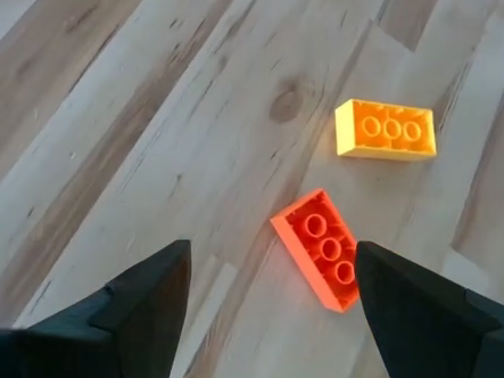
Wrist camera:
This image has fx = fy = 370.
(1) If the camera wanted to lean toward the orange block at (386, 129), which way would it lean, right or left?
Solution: right
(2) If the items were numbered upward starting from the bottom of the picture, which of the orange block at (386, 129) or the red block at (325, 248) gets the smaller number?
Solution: the red block
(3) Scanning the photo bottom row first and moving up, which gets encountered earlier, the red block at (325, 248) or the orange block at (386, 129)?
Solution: the red block
